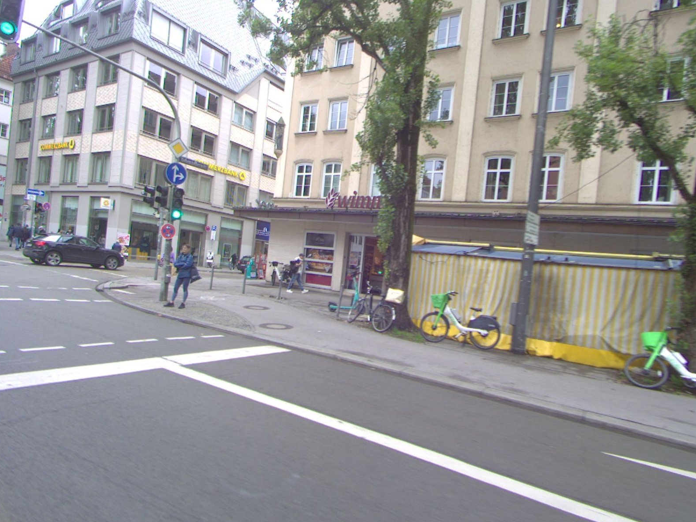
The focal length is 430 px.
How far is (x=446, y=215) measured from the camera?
16.1 metres

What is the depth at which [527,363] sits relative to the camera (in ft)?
27.4

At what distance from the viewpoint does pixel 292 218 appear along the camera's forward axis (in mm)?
20245

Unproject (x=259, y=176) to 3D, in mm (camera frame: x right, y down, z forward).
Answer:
(-8310, -7669, 41604)

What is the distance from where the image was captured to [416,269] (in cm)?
1149

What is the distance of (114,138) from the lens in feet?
103

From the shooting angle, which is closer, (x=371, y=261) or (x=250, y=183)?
(x=371, y=261)

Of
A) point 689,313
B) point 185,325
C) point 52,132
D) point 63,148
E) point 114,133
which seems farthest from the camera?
point 52,132

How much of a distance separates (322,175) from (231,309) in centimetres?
1063

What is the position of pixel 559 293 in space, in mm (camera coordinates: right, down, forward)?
(4657, 681, 9381)

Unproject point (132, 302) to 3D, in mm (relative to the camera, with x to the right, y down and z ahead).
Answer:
(-5891, 1089, 12031)

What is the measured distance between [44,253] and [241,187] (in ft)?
69.6

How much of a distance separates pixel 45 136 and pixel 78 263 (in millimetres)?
23758

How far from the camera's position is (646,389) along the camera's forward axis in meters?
7.13

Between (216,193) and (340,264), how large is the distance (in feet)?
69.8

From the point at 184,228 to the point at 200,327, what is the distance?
95.0 ft

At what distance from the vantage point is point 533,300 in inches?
380

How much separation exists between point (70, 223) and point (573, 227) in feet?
121

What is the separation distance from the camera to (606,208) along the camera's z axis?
14.4m

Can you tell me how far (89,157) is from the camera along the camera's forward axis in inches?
1302

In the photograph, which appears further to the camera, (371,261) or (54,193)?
(54,193)

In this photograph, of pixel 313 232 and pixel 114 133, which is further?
pixel 114 133

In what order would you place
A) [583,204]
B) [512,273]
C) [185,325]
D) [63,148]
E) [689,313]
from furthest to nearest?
[63,148] → [583,204] → [512,273] → [185,325] → [689,313]
